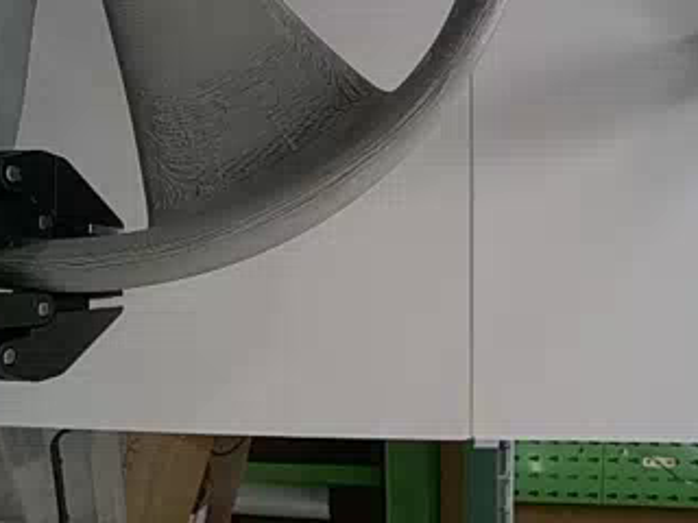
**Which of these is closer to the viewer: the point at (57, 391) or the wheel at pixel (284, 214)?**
The wheel at pixel (284, 214)

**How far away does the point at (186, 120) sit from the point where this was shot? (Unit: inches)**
Roughly 5.6 in

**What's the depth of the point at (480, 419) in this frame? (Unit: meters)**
Roughly 0.384 m

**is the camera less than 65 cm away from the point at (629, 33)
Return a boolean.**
True

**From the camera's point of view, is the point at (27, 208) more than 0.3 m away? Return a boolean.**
False

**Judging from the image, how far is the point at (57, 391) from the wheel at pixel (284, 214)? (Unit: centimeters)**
Roughly 38.7 cm

